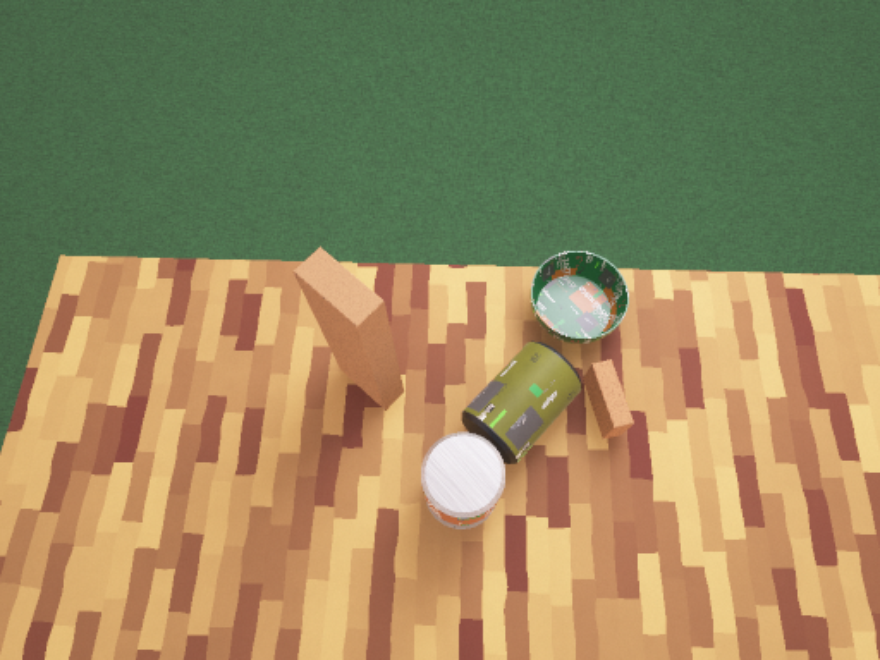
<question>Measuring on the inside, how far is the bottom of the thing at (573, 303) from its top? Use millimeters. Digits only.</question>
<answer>37</answer>
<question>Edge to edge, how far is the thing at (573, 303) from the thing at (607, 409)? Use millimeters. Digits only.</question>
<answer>29</answer>
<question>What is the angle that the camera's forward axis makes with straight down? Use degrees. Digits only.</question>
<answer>23</answer>
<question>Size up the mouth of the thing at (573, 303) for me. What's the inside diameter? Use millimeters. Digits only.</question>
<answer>102</answer>
